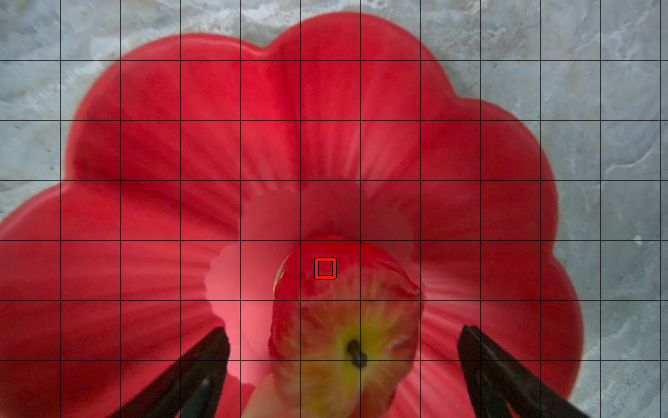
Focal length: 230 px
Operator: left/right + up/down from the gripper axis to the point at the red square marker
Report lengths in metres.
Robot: left: 0.005, up: 0.028
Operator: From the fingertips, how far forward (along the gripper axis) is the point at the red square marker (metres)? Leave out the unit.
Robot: 0.008
